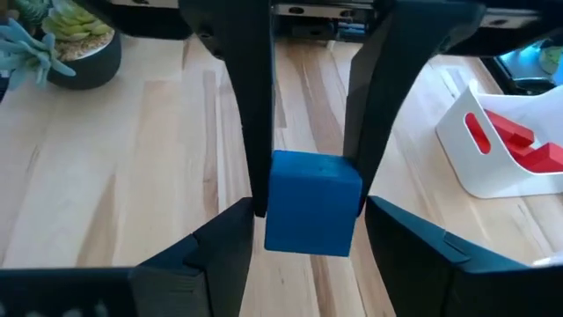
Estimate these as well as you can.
Viewing this image upside down (turned, not mirrored), which side of the blue block at (x=315, y=180) is the red block at (x=542, y=161) on, right or left? Answer: left
Someone meant to say 'the left one' of the blue block at (x=315, y=180) and the plant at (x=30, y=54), as the camera sees them, but said 'the right one' by mistake. Which did they intend, the blue block at (x=315, y=180) or the plant? Answer: the plant
To move the plant toward the frame edge it is already nearest, should the wrist yaw right or left? Answer: right
Scanning the photo bottom row first and moving up, which gets encountered earlier, the blue block at (x=315, y=180) or the plant? Answer: the blue block
Which edge of the red block at (x=542, y=161), right or left as the camera sees it, should a person grab to hold it at the end nearest the gripper? Answer: left
In OpenGL-style texture coordinates with v = 0 at the bottom of the image, which has the smaller v, the plant or the blue block at (x=315, y=180)? Answer: the blue block
